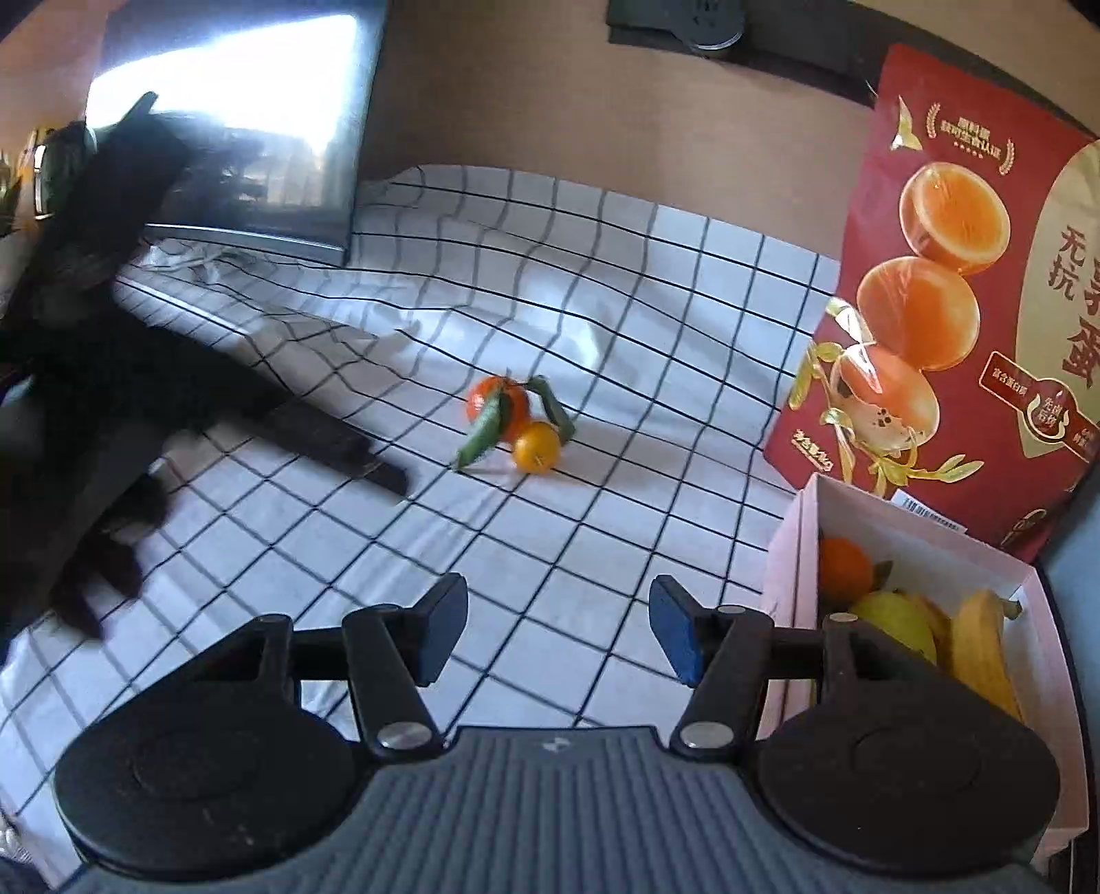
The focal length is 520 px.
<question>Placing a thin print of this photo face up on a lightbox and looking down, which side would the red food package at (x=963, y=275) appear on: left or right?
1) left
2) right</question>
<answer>2) right</answer>
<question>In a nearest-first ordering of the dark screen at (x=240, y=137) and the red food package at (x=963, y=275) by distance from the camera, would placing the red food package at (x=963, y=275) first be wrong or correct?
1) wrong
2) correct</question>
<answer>2) correct</answer>
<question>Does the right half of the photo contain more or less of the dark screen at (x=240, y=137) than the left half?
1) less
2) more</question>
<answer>1) less</answer>
